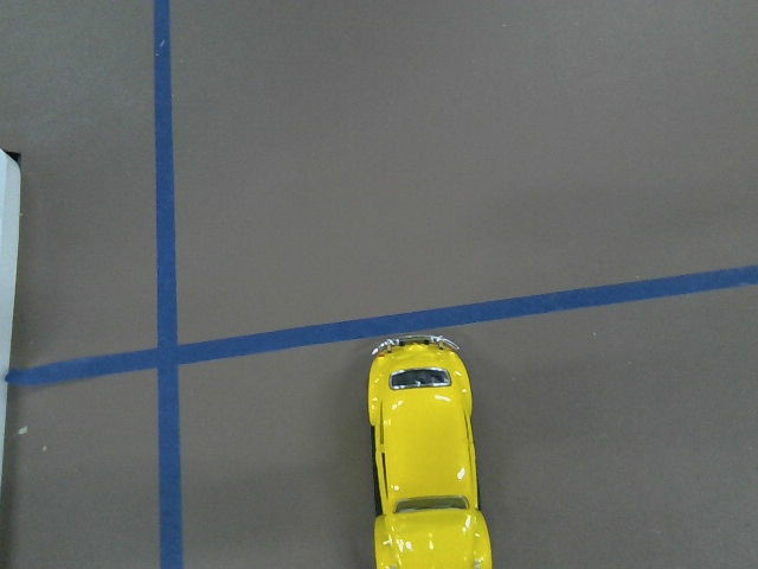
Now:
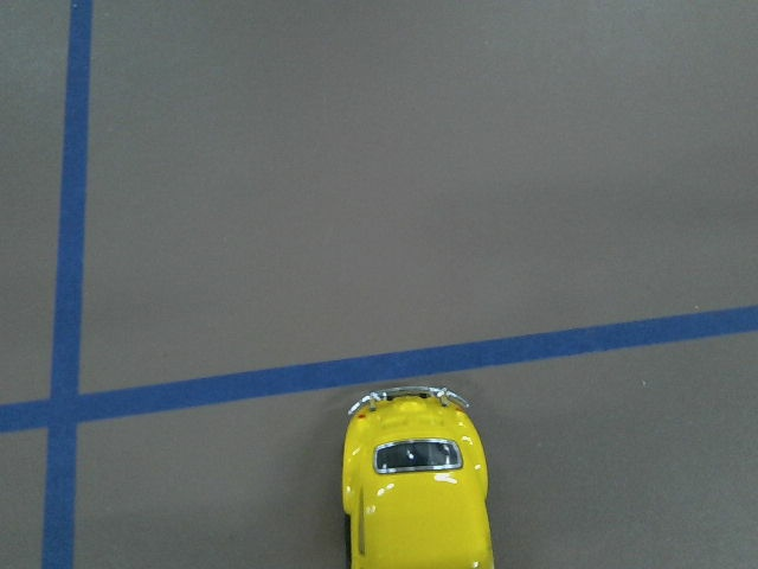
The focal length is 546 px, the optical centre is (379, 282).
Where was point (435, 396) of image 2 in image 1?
[434, 342]
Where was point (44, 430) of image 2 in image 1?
[155, 370]
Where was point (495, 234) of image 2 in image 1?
[482, 224]
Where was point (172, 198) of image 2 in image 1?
[238, 201]
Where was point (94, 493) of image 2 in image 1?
[192, 413]
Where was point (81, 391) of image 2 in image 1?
[179, 342]
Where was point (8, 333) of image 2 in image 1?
[125, 302]
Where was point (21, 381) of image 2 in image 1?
[136, 335]
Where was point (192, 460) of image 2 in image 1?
[260, 390]
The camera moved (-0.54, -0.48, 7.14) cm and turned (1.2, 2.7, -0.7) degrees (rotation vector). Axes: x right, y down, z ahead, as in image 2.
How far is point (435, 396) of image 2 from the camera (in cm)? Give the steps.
Match in image 1: (434, 342)
Lens distortion: small
With the camera's turn undone = (434, 342) rotated by (-1.2, -2.7, 0.7) degrees = (407, 354)
Shift in y = 354 - 396 = -42 px
Pixels from centre = 354 - 282 = 72 px
Depth = (focal length * move down - pixels from centre * move ahead) / shift = (546 * (-0.48) - 72 * 7.14) / (-42) = (-262.08 - 514.08) / (-42) = -776.16 / (-42) = 18.5 cm
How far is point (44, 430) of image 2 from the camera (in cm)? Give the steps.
Match in image 1: (155, 370)
Lens distortion: small
With the camera's turn undone = (155, 370) rotated by (-1.2, -2.7, 0.7) degrees = (122, 381)
Shift in x = 122 - 44 = 78 px
Pixels from centre = 122 - 379 = -257 px
Depth = (focal length * move right - pixels from centre * move ahead) / shift = (546 * (-0.54) - (-257) * 7.14) / 78 = (-294.84 - (-1834.98)) / 78 = 1540.14 / 78 = 19.7 cm
